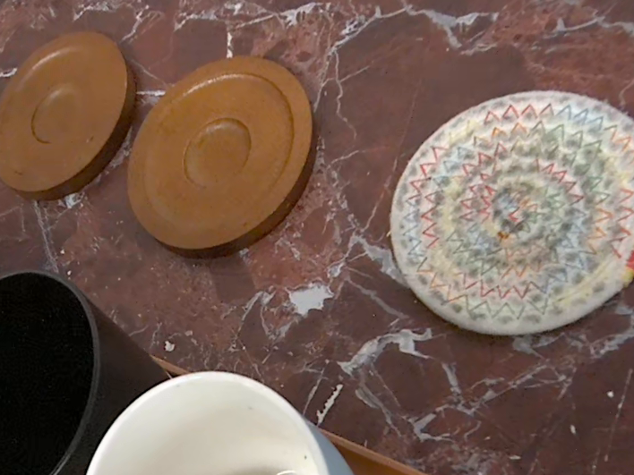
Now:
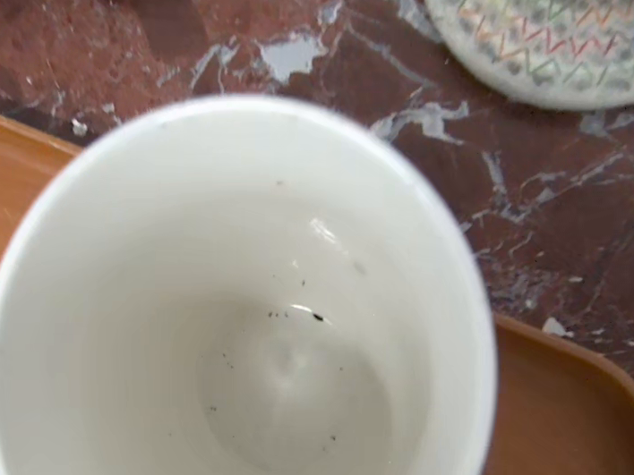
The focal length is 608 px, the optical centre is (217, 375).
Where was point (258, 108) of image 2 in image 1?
[221, 379]
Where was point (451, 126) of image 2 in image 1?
[419, 345]
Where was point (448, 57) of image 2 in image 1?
[415, 298]
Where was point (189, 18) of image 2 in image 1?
[243, 274]
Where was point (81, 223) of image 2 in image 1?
[137, 433]
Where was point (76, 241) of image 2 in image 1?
[134, 443]
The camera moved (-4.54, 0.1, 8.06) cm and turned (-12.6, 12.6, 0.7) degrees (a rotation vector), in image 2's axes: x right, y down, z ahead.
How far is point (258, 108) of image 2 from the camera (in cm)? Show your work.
Match in image 1: (221, 379)
Lens distortion: small, but non-square pixels can throw off triangulation
Depth by eye ≈ 9.6 cm
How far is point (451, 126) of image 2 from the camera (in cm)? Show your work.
Match in image 1: (419, 345)
Lens distortion: small, but non-square pixels can throw off triangulation
Depth by eye ≈ 19.3 cm
